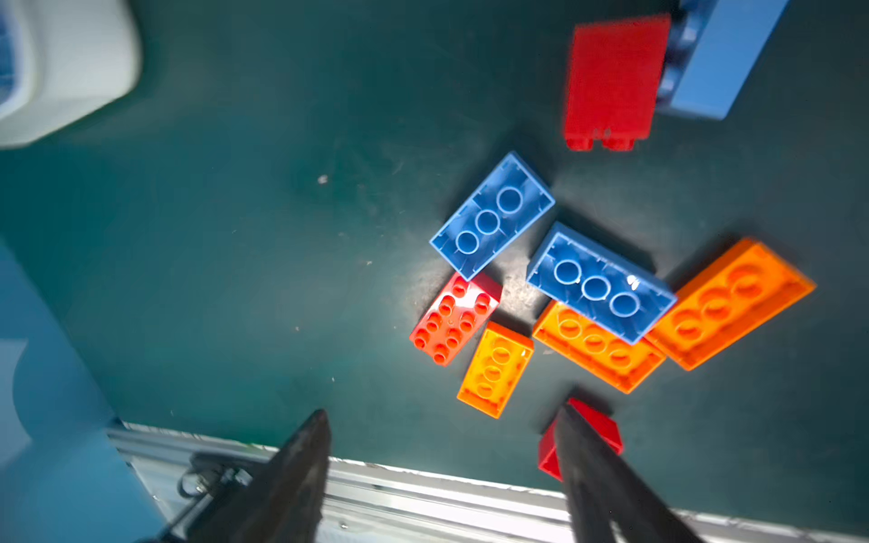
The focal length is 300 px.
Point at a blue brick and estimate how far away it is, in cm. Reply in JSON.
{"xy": [511, 198], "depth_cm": 15.8}
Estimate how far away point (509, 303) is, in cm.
19.8
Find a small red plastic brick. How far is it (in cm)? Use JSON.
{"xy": [617, 55], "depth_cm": 11.8}
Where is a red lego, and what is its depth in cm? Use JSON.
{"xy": [456, 315], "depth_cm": 18.9}
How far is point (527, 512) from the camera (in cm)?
25.6
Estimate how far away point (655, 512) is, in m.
0.062
